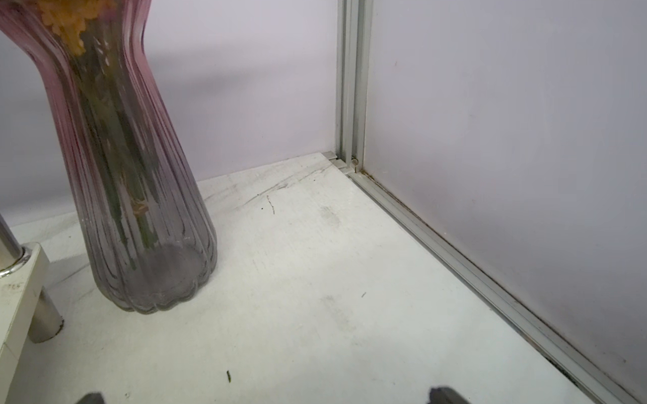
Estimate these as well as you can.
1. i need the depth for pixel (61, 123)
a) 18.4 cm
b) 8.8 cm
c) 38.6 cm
a) 18.4 cm
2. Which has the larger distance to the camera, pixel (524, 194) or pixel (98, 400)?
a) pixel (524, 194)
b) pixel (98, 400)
a) pixel (524, 194)
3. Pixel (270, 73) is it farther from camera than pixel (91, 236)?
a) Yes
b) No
a) Yes
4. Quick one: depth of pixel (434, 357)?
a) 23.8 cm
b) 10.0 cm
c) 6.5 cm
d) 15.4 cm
a) 23.8 cm
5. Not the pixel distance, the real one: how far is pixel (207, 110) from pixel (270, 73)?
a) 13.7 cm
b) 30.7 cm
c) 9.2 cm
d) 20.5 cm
c) 9.2 cm
